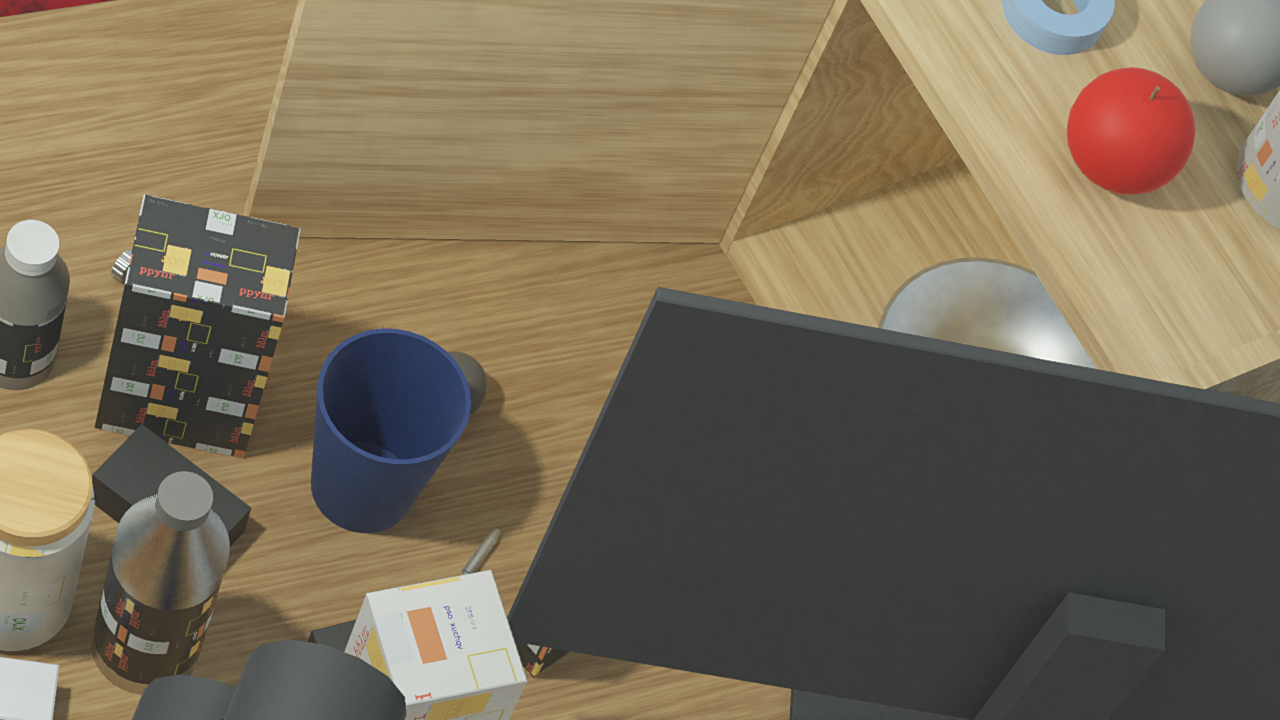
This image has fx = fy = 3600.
the bottle located at column 160, row 585 z-depth:
1.98 m
camera range to the plug located at column 481, row 552:
2.19 m
distance from the plug located at column 481, row 552 to the point at column 612, row 371:
0.17 m
the point at column 551, row 650 depth:
2.14 m
the box located at column 197, row 325 camera range:
2.06 m
distance camera to the point at column 880, row 582:
1.96 m
the point at column 4, row 443 depth value:
1.99 m
